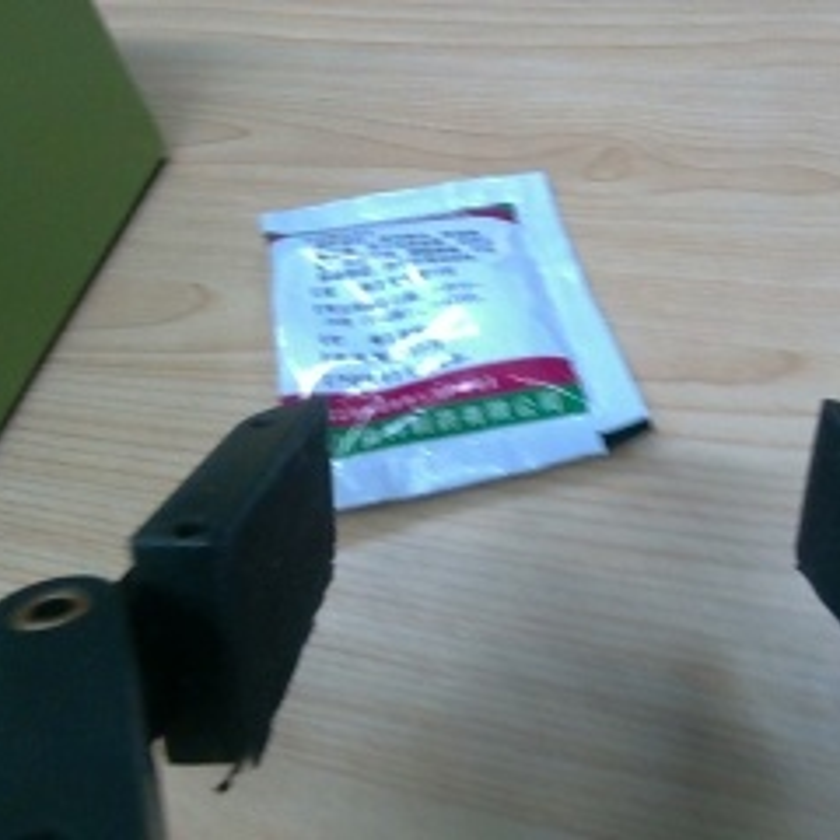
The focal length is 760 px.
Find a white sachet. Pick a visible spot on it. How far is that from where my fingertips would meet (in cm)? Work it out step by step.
Where the fingertips would meet: at (552, 463), depth: about 11.2 cm
White sachet: at (446, 334), depth: about 15.7 cm
Ahead = object depth - fingertip depth = 15.7 - 11.2 = 4.5 cm
Right of the fingertips: about -1.8 cm
Down from the fingertips: about -2.4 cm
Distance = sqrt(ahead^2 + right^2 + down^2) = sqrt(4.5^2 + (-1.8)^2 + (-2.4)^2) = 5.4 cm
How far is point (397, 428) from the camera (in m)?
0.146
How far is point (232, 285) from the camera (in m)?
0.183
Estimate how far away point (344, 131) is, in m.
0.215
